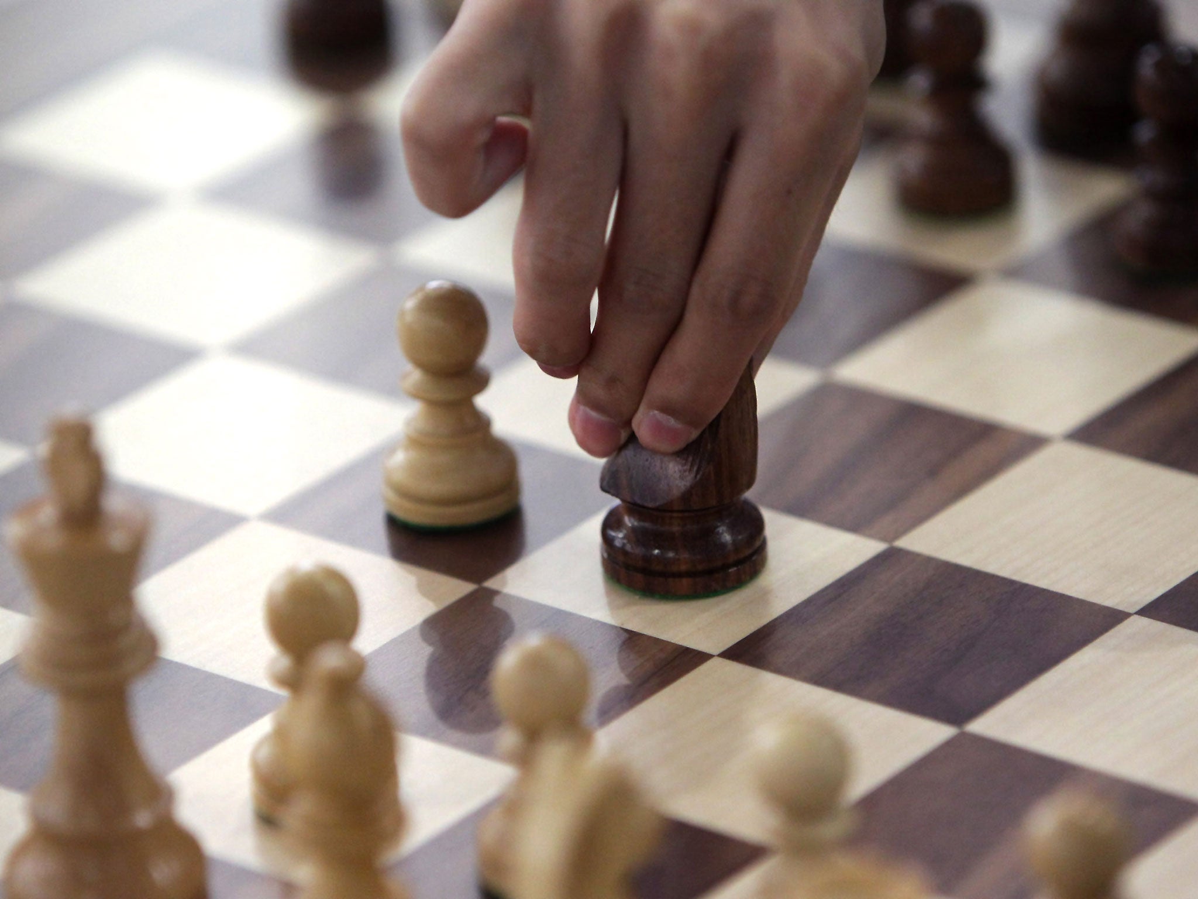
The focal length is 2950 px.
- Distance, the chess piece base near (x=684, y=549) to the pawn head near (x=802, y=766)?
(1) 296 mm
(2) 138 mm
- (2) 138 mm
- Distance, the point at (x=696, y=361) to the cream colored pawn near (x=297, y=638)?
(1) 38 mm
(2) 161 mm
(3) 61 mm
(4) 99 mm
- (4) 99 mm
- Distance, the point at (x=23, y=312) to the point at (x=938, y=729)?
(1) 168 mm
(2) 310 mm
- (2) 310 mm
